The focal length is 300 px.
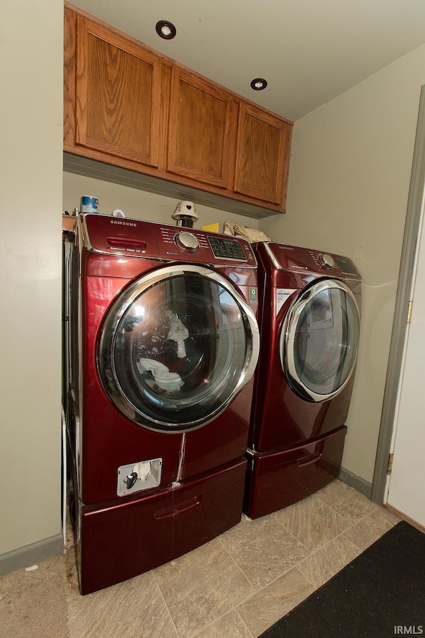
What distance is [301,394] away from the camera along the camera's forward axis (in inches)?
56.4

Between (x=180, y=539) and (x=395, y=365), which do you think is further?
(x=395, y=365)

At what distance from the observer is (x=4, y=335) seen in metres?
1.06

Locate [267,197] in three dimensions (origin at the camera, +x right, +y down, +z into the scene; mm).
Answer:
(395, -878, 2129)

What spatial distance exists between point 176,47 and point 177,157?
523mm

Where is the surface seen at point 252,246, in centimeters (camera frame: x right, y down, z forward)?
(19, -35, 143)

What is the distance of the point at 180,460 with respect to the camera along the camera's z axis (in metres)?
1.18

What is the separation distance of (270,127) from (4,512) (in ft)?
8.54

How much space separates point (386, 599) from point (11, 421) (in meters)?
1.59

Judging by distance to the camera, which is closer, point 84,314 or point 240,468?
point 84,314

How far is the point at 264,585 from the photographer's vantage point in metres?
1.17

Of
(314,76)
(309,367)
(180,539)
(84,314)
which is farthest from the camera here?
(314,76)

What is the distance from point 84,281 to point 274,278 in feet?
2.54

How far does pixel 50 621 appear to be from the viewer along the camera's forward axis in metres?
1.00

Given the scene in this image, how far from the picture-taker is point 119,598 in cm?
109

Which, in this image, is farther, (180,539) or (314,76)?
(314,76)

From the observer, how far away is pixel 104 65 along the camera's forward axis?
146 centimetres

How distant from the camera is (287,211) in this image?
225 cm

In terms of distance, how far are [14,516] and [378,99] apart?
8.82 ft

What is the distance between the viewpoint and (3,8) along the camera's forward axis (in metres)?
0.96

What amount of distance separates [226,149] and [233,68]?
1.34ft

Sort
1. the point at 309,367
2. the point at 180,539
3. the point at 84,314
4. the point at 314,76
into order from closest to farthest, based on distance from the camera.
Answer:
the point at 84,314 → the point at 180,539 → the point at 309,367 → the point at 314,76

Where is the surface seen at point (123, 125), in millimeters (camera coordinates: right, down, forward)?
(-459, -998, 1529)
